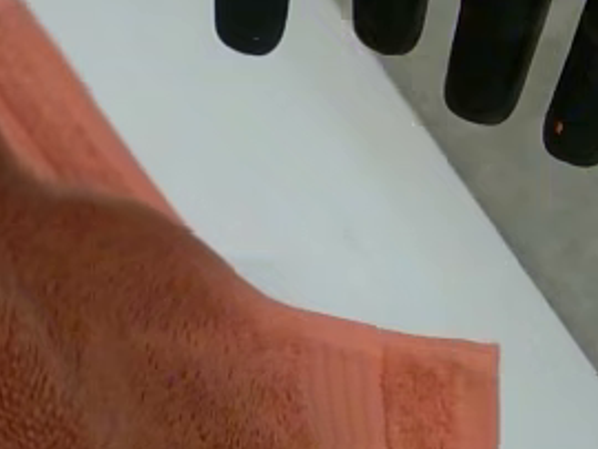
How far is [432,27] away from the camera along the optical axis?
74.0 cm

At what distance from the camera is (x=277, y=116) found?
1.721 feet

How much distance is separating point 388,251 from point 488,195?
8.92 inches

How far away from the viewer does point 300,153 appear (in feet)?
1.68

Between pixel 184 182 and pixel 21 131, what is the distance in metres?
0.09

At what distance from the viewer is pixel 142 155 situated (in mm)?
383

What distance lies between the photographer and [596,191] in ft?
2.19

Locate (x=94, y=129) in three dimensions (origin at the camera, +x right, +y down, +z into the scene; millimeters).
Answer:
(-81, -37, 345)

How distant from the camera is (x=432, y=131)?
740 millimetres

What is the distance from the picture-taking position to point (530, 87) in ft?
2.29

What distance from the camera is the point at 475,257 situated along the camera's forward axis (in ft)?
2.04

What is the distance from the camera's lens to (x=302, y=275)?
16.32 inches

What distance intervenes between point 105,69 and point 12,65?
7.6 cm

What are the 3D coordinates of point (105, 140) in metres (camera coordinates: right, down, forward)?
(-0.076, -0.033, 0.344)

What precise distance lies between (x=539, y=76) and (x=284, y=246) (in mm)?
354

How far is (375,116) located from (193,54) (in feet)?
0.67

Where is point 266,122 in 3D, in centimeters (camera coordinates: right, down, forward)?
(-1.9, -5.7, 50.5)

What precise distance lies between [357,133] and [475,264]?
11.9 cm
